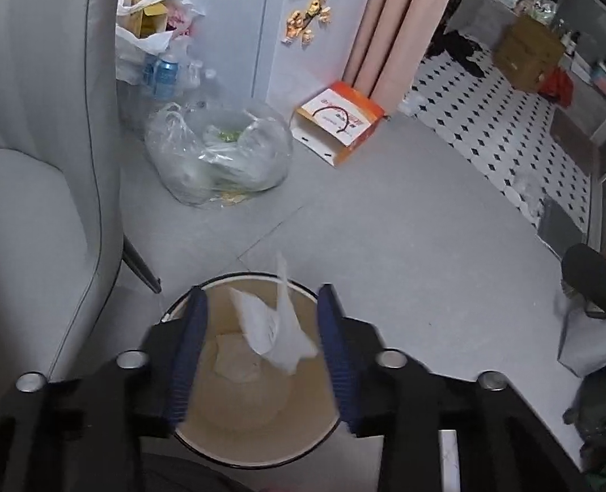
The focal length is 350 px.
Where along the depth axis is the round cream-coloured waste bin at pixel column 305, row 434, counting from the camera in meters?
About 0.410m
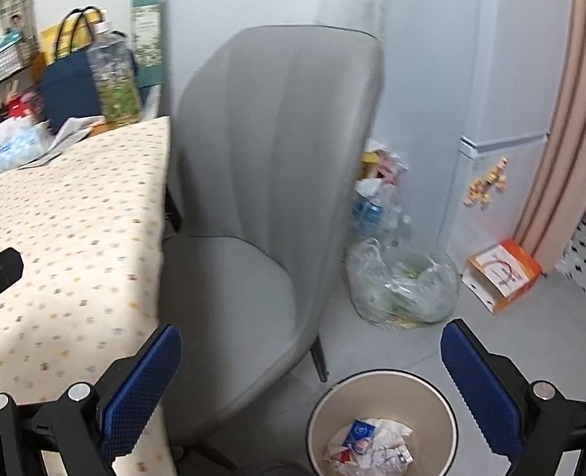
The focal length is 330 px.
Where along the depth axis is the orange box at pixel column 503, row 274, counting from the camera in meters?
About 1.008m
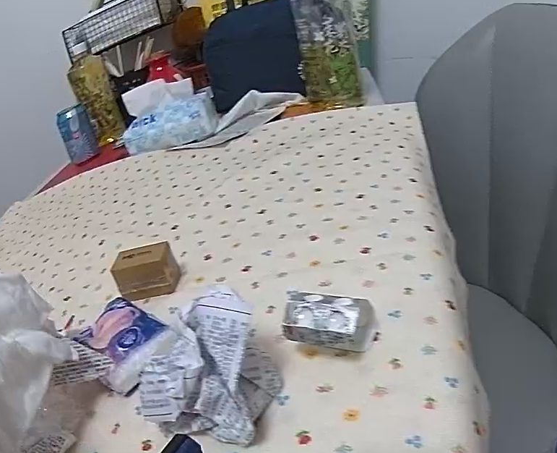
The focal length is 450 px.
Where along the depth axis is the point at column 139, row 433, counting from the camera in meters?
About 0.223m
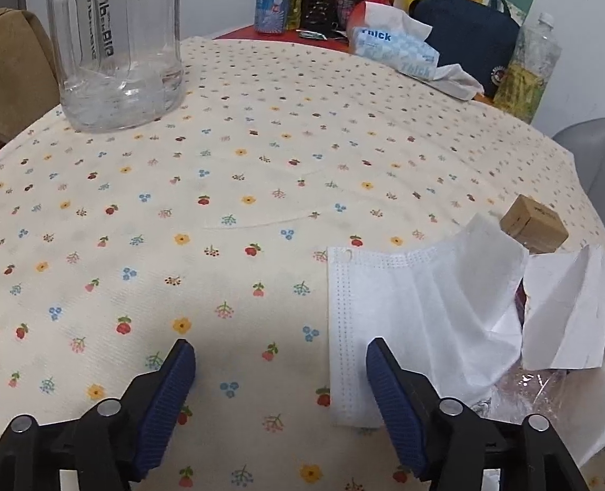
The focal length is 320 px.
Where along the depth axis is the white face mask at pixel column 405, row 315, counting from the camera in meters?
About 0.138m
